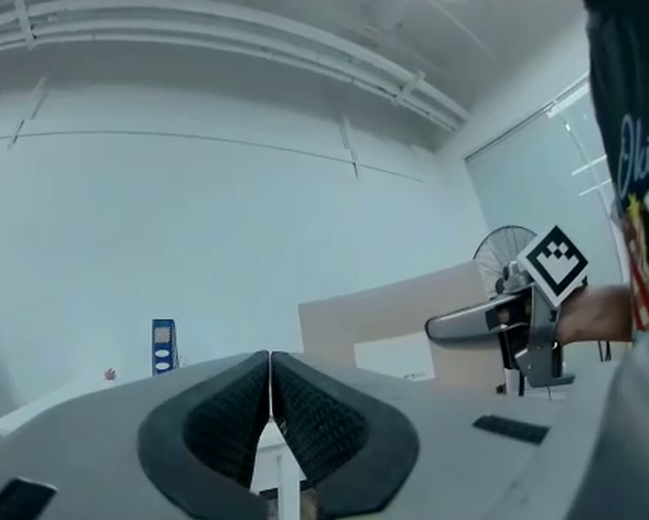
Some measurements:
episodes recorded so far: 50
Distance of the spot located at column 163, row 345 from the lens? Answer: 716 millimetres
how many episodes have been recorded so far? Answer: 50 episodes
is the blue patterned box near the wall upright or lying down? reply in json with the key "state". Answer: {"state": "upright"}
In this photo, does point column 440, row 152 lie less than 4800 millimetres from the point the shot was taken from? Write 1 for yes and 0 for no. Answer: 1
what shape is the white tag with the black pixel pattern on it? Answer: it's a square, tilted so it looks like a diamond.
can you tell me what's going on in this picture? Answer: a gripper's dark fingers point into a white-walled room, while a person's arm on the right is next to another gripper-like device with a black and white marker on it.
